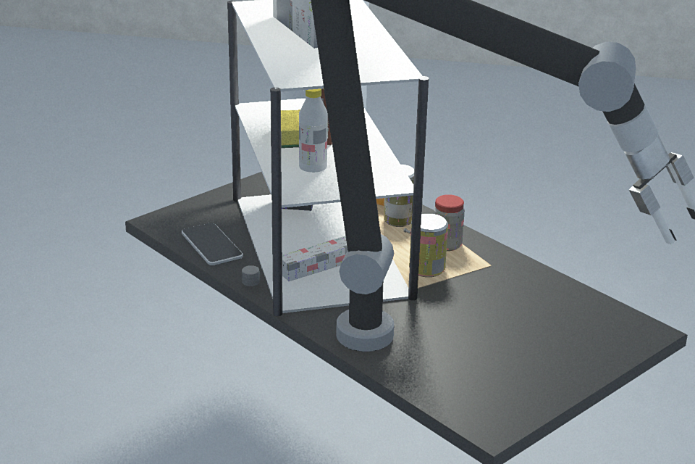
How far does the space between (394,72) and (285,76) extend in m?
0.197

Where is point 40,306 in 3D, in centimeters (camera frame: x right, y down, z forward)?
(-94.0, 22.7, 376.8)

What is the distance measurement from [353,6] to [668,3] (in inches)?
125.91

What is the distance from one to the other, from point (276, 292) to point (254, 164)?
239.0cm

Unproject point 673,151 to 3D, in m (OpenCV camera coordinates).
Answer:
(1.282, -0.317, 4.841)

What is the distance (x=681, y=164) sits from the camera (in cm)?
198.1

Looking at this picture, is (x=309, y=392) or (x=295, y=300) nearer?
(x=295, y=300)

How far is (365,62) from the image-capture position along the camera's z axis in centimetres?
225.1

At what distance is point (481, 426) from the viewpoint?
6.763ft

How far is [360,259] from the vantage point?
2.163 metres

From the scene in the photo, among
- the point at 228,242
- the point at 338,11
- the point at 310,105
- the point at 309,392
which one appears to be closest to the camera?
the point at 338,11

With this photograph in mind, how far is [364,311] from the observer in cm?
222.9

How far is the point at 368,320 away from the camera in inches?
88.17

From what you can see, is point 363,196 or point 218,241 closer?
point 363,196

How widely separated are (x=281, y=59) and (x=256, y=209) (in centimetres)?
53.5

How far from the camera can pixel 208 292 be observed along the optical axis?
3.855 m

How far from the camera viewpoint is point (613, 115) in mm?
1901

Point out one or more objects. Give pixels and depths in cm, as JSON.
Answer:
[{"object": "can", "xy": [432, 245], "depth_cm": 244.2}, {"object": "phone", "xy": [212, 243], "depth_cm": 257.3}]
